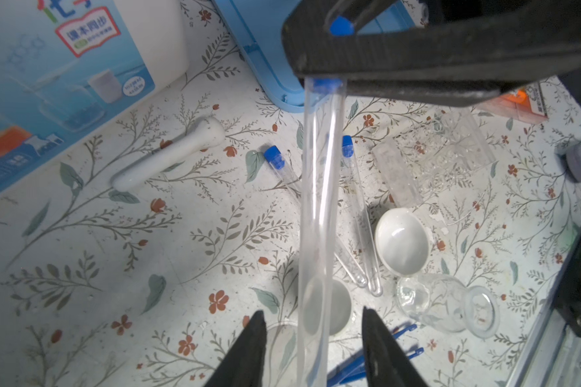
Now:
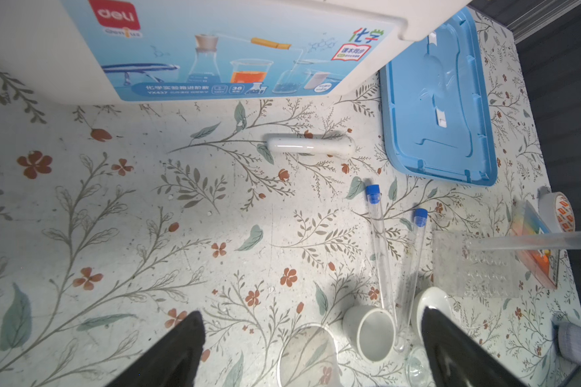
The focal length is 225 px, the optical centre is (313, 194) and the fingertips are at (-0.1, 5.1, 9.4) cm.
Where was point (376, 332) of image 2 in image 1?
[335, 298]
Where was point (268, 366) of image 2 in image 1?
out of view
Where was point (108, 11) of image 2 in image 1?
out of view
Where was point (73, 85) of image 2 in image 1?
out of view
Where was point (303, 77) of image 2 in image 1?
[82, 96]
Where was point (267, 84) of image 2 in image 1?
[49, 131]
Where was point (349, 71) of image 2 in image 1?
[135, 50]
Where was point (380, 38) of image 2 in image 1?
out of view
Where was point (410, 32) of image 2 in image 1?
out of view
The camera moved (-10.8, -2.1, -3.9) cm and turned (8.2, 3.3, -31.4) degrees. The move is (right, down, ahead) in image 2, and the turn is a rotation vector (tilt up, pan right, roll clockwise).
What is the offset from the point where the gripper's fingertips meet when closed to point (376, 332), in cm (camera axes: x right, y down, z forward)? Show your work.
Same point in image 1: (335, 298)
Lens distortion: small
With the camera's turn undone = (335, 298) rotated by (-8.2, -3.3, 31.4) degrees = (253, 331)
Disparity in x = 253 - 376 = -123 px
Pixels from centre = 253 - 313 = -60 px
Depth = (focal length * move right - pixels from centre * move ahead) / disparity = (225 * (-10.8) - (-60) * (-3.9)) / (-123) = (-2430 - 234) / (-123) = -2664 / (-123) = 21.7 cm
Right of the camera ~ 6.1 cm
Down from the camera ~ 12.5 cm
From the fingertips = (right, down, depth) - fingertips = (6.1, 12.5, 21.7) - (-0.1, 5.1, 9.4) = (6.2, 7.4, 12.3) cm
Between the fingers? no
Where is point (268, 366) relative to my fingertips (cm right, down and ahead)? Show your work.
Same point in image 1: out of view, so can't triangulate
Depth by eye ~ 19.4 cm
Right of the camera ~ -3.9 cm
Down from the camera ~ 13.9 cm
From the fingertips = (right, down, depth) - fingertips = (-3.9, 13.9, 19.4) - (-0.1, 5.1, 9.4) = (-3.8, 8.8, 10.0) cm
Between the fingers? no
